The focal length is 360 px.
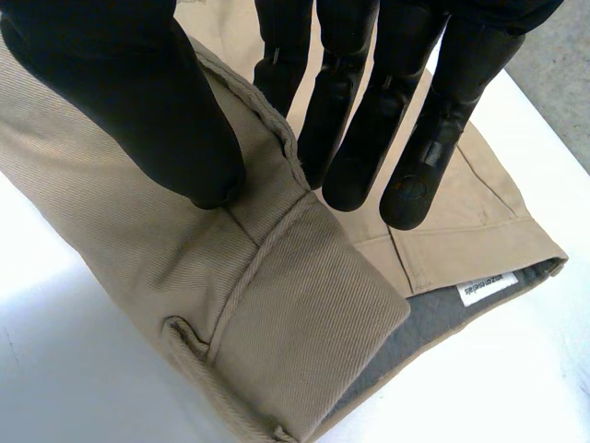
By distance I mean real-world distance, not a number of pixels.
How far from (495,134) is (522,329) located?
0.253 metres

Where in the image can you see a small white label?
(488, 289)

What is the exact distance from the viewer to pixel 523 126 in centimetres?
50.4

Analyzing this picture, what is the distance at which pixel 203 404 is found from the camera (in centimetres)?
15.3

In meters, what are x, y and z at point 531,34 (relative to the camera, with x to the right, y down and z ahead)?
(0.374, -0.287, 0.561)

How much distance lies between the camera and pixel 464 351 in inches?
9.25

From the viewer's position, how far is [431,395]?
20.6 cm

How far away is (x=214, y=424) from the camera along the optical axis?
151mm

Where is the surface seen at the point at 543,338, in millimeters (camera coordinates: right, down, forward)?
(198, 94, 282)

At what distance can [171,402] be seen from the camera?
148 mm

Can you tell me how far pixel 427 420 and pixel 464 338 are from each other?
6.7 cm

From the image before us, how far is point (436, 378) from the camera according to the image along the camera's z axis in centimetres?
21.3

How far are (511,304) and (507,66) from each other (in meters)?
0.483

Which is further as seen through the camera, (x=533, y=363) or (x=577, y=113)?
(x=577, y=113)

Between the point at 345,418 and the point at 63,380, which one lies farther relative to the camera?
the point at 345,418

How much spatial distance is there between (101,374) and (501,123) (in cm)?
50.9

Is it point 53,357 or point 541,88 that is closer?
point 53,357

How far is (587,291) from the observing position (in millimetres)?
355
